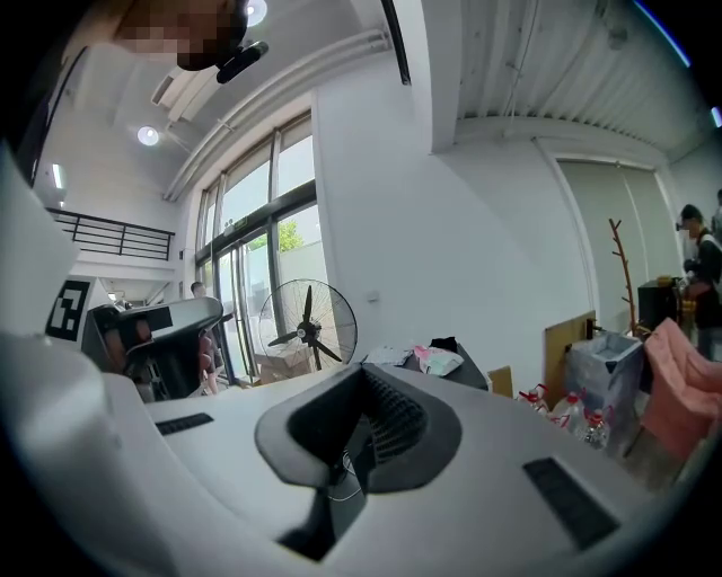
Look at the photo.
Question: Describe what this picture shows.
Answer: A fisheye view from a gripper shows a bright, white-walled room with tall windows, a large black fan, assorted items along the wall, and a few people around the edges.

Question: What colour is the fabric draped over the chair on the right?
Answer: The fabric draped over the chair is pink.

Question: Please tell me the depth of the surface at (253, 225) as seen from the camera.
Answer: The camera sees the surface at (253, 225) at a depth of 2.85 m.

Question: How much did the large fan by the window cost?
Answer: The photo doesn't show the fan's price, so I can't tell.

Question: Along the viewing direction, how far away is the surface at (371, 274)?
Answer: The surface at (371, 274) sits 1.74 m from the camera.

